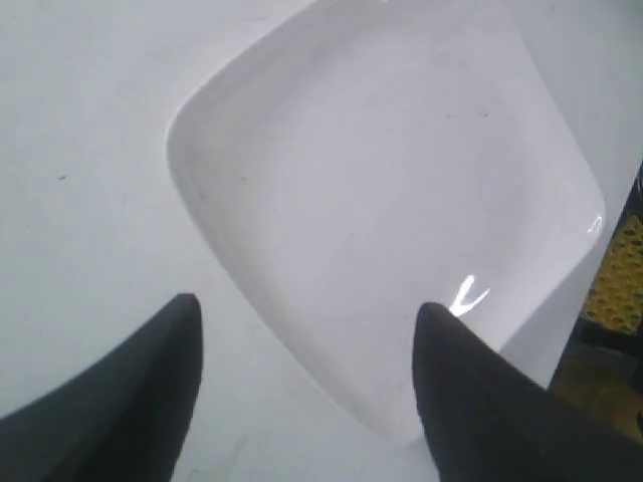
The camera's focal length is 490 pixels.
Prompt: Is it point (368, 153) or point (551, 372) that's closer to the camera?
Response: Point (368, 153)

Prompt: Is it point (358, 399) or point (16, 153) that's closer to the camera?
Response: Point (16, 153)

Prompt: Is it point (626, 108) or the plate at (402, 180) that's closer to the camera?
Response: The plate at (402, 180)

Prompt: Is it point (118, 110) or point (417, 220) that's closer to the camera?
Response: Point (118, 110)

